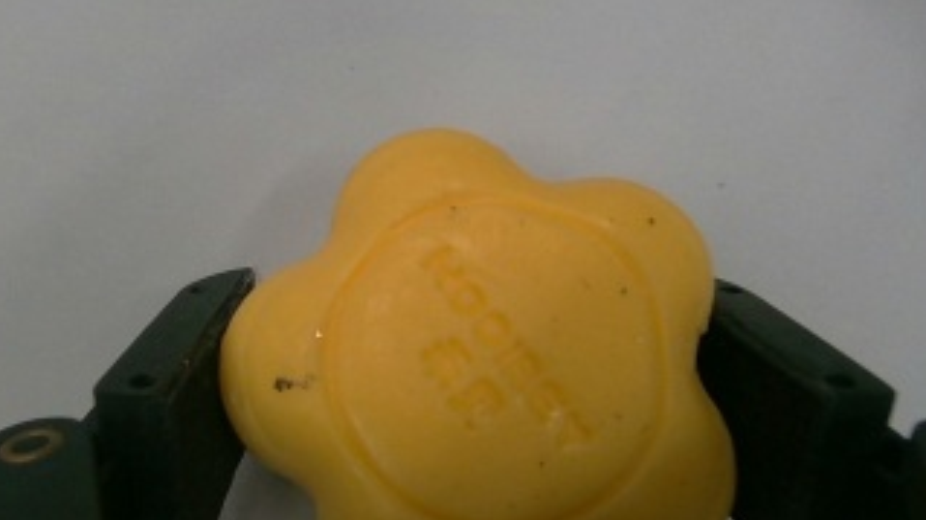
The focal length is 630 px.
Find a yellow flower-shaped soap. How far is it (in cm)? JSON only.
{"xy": [463, 384], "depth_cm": 6.5}
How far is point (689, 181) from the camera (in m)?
0.115
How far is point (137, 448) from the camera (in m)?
0.067
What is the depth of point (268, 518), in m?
0.101
